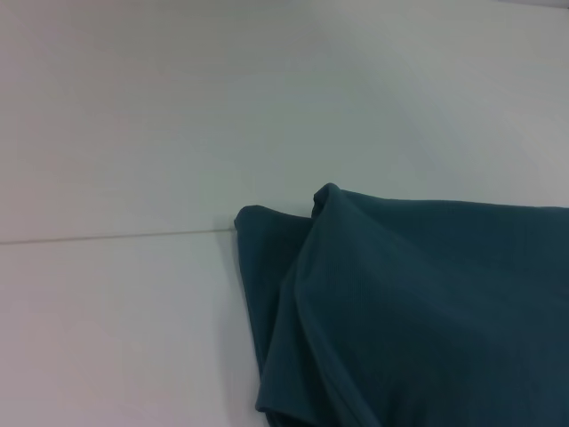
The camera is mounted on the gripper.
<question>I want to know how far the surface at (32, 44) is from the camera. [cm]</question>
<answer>49.1 centimetres</answer>
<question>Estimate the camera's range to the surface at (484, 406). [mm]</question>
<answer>252 millimetres</answer>
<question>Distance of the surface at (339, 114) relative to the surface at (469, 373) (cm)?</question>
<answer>27.9 centimetres</answer>
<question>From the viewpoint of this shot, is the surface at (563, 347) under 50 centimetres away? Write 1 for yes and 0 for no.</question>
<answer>1</answer>
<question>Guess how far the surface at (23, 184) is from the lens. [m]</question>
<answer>0.330 metres</answer>
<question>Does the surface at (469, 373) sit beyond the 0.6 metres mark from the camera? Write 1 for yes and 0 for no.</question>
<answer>0</answer>
